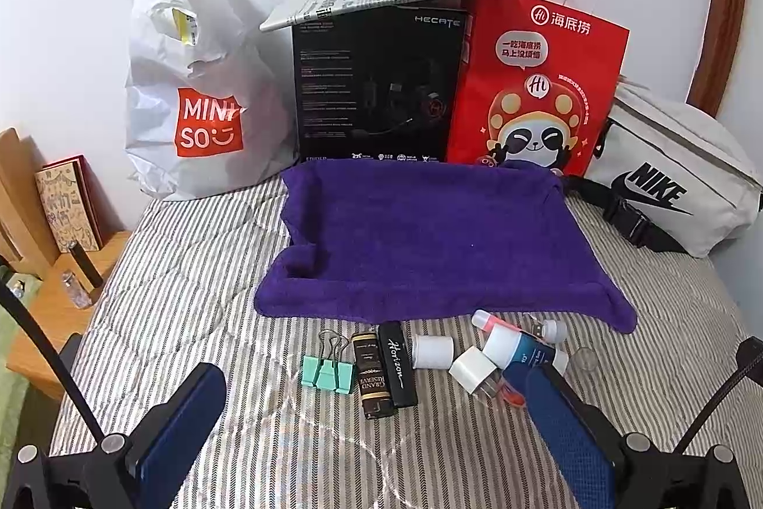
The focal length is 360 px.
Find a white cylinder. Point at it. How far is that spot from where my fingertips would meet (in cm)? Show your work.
Where the fingertips would meet: pixel (375, 356), depth ≈ 13.1 cm
White cylinder: pixel (432, 352), depth ≈ 28.3 cm
Forward = object depth - fingertip depth = 28.3 - 13.1 = 15.2 cm
Right of the fingertips ≈ 4.6 cm
Down from the fingertips ≈ 3.7 cm
Straight-line distance = √(forward² + right² + down²) = √(15.2² + 4.6² + 3.7²) = 16.3 cm
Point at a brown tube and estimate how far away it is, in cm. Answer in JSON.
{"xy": [371, 376], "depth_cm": 28.4}
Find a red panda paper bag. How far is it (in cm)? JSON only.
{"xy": [534, 93], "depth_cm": 40.1}
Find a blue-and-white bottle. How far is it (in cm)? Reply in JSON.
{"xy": [522, 352], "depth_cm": 27.4}
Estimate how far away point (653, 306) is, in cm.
34.6
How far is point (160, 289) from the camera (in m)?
0.35
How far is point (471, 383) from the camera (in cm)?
26.9
